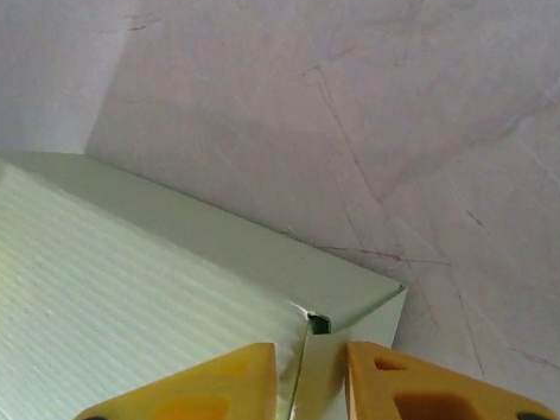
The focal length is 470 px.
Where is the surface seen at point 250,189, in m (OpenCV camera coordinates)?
(-0.009, -0.007, 0.151)

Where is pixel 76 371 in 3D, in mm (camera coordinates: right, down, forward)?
(-62, 50, 147)

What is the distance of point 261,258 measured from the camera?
123mm

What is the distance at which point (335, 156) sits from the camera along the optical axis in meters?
0.132

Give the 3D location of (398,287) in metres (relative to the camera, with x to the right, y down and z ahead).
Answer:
(0.031, 0.020, 0.121)

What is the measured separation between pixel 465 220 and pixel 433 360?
1.53 inches

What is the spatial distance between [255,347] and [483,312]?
0.199 ft

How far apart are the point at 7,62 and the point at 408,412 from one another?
0.790 feet

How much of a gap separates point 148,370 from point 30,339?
0.058 metres

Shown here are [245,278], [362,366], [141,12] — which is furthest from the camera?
[141,12]

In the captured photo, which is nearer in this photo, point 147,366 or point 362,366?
point 362,366

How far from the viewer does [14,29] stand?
0.221 metres

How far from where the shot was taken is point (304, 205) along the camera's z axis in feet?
0.460

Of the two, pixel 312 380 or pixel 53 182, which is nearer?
pixel 312 380

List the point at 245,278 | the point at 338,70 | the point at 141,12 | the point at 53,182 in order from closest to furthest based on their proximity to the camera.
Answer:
the point at 245,278, the point at 338,70, the point at 53,182, the point at 141,12

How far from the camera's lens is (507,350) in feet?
0.366

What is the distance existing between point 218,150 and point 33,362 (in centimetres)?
9.4

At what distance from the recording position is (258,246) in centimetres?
13.1

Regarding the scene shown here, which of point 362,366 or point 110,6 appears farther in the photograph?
point 110,6

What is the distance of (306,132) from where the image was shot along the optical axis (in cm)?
13.7

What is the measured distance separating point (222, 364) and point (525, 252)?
0.074 metres

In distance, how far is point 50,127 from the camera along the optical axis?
21.3cm

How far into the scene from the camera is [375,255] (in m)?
0.129
